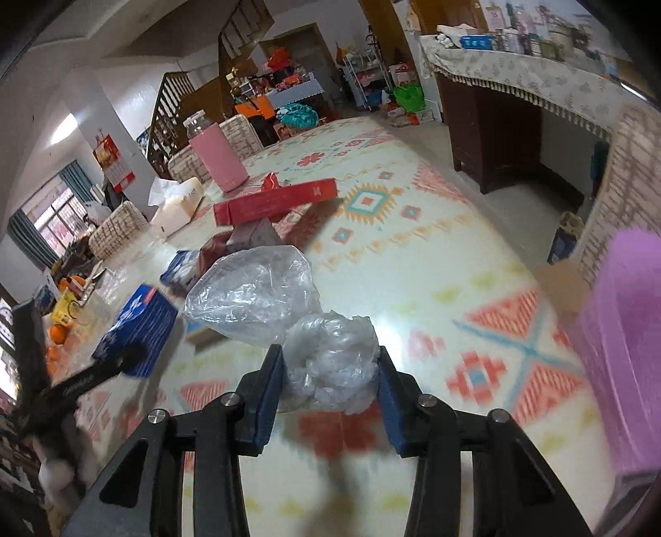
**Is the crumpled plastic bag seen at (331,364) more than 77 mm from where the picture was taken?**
Yes

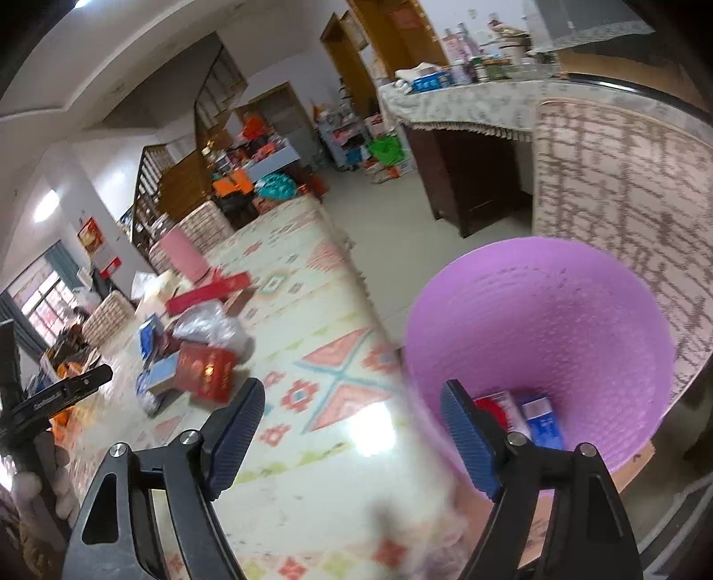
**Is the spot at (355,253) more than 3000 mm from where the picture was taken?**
No

